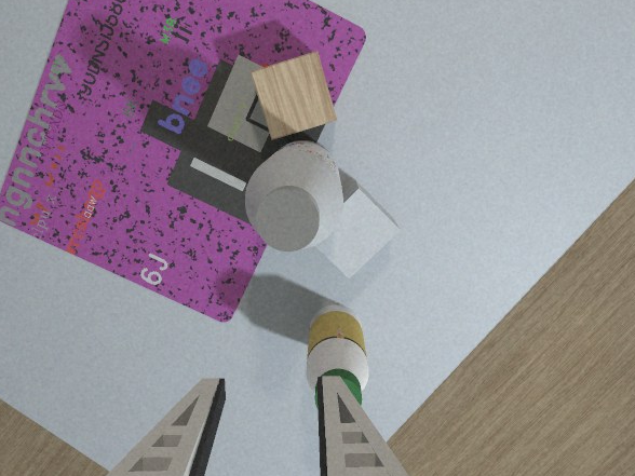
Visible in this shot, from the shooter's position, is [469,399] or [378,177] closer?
[378,177]

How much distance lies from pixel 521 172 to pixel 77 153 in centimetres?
34.6

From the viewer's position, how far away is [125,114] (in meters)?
0.429

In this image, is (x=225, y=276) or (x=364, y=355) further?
(x=225, y=276)

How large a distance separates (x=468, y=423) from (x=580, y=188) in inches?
37.89

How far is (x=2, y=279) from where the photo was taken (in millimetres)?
462

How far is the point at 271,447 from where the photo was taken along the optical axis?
19.42 inches

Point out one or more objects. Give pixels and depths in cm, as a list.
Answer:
- block [357, 231]: 39.9 cm
- bottle [293, 205]: 26.1 cm

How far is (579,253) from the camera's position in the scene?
1.175 metres

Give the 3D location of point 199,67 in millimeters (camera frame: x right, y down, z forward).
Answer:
(-89, -128, 420)

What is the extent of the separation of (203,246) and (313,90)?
15.8 cm

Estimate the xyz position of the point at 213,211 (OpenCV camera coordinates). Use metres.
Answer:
(-0.083, -0.021, 0.445)

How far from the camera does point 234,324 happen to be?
0.468 m

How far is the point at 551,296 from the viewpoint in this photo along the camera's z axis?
3.929ft

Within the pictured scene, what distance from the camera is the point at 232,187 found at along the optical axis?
44.0 cm

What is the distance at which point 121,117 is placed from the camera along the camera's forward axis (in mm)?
429

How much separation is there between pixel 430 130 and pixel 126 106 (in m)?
0.233
